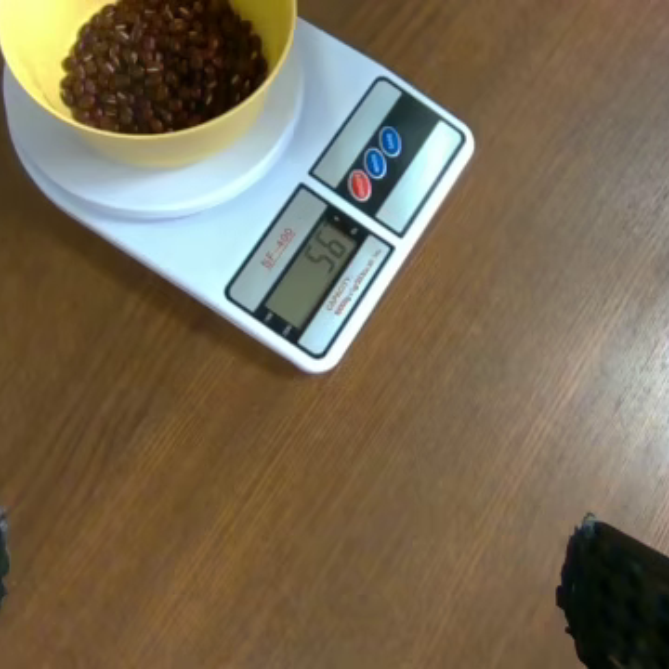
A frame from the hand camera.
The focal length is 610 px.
| finger-to-scale @ (279, 229) gap | 21.1 cm |
| the pale yellow bowl @ (43, 47) lateral position vs fingertips | Left by 10.9 cm |
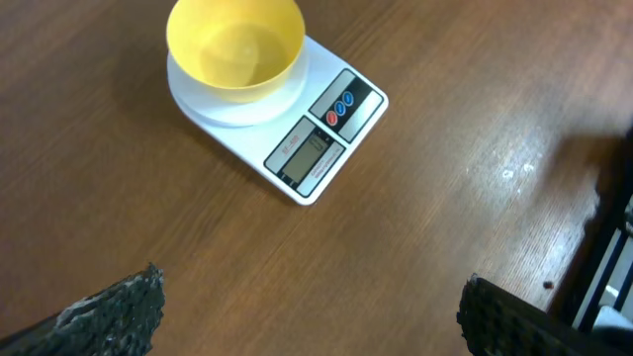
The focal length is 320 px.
| finger-to-pale yellow bowl @ (233, 38) gap | 30.0 cm |
| the scale @ (295, 133) lateral position vs fingertips | Left by 2.2 cm |
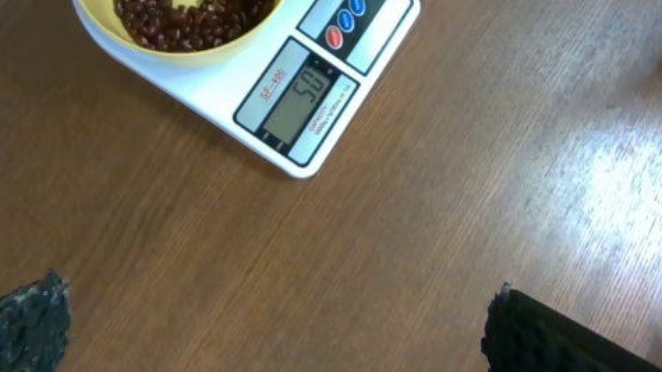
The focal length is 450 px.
| finger-to-white scale @ (282, 95) gap | 20.3 cm |
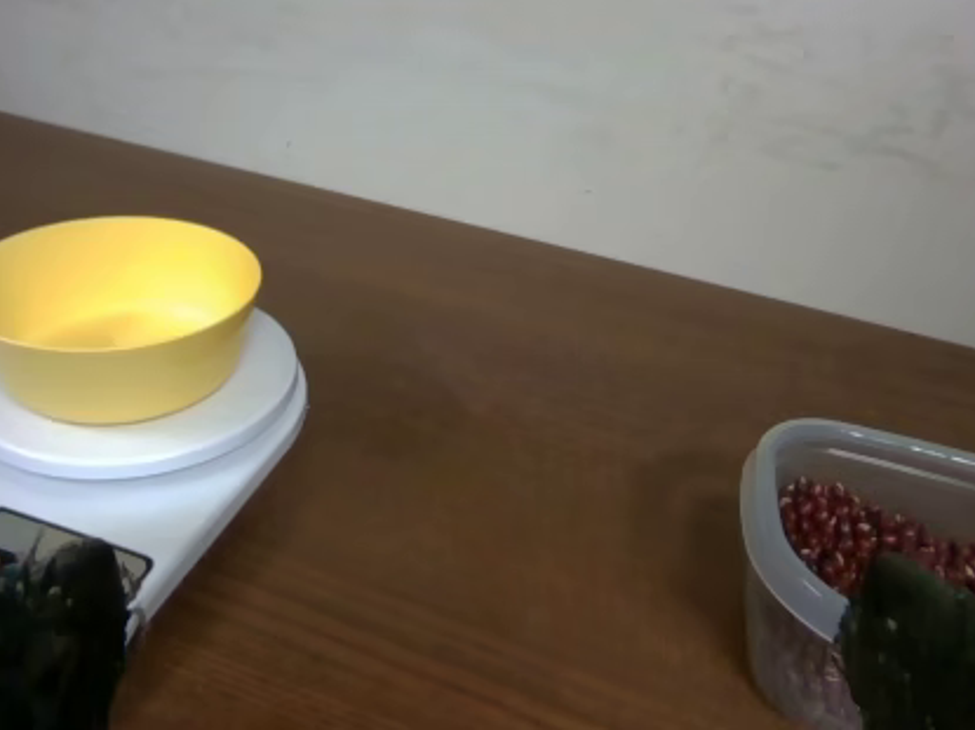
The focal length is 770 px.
| finger-to-scale @ (3, 480) gap | 28.0 cm |
